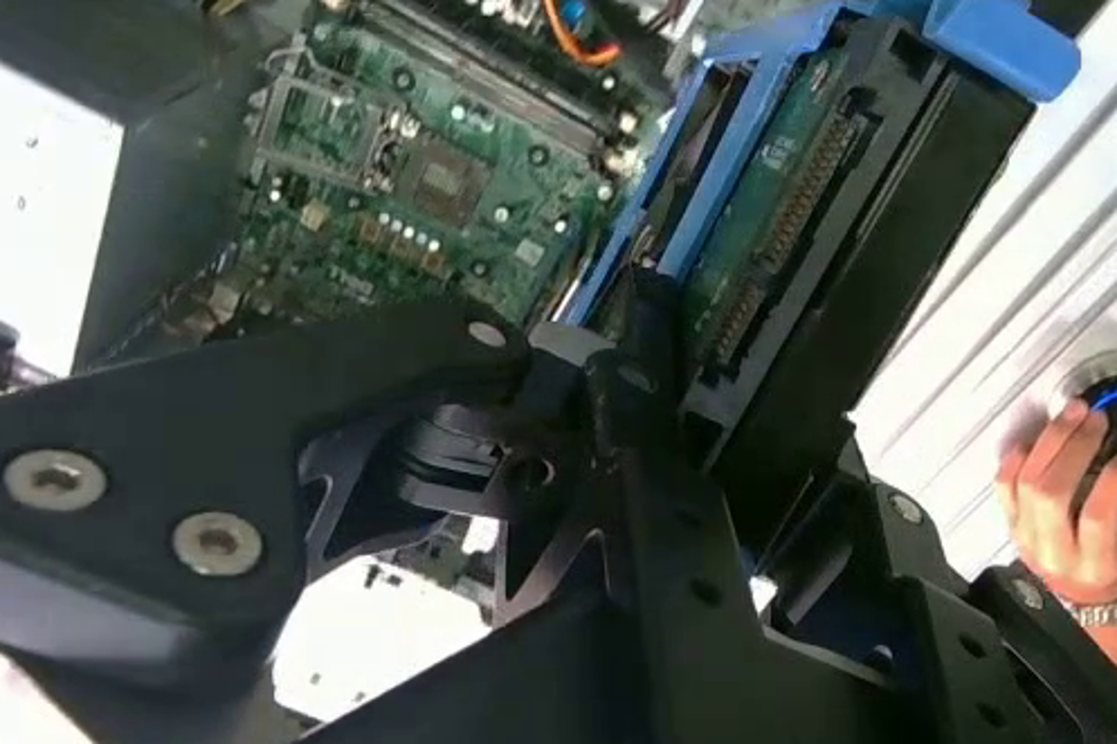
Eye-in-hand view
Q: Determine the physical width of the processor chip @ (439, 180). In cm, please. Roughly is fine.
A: 4 centimetres, roughly.
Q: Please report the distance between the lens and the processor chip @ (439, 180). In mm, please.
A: Roughly 469 millimetres from the viewpoint.
